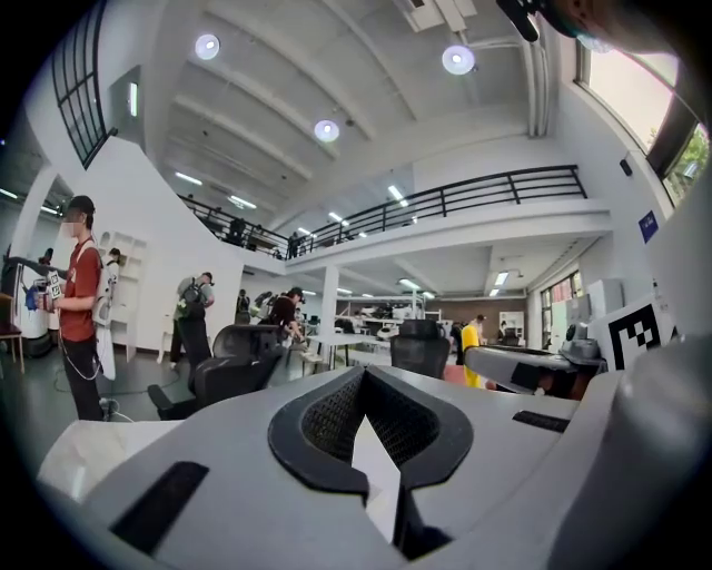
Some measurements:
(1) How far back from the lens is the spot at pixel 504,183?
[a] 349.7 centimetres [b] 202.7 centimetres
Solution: [b] 202.7 centimetres
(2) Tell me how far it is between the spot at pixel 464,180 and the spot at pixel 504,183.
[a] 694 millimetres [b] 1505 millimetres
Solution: [a] 694 millimetres
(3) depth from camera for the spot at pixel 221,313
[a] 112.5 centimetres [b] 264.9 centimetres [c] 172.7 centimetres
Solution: [b] 264.9 centimetres
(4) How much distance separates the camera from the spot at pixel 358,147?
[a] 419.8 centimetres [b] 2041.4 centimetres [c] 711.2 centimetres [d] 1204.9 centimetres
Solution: [a] 419.8 centimetres
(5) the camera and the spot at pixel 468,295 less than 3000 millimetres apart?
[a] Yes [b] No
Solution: [b] No
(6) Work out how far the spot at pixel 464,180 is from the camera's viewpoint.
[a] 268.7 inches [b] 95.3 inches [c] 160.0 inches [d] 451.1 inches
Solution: [b] 95.3 inches
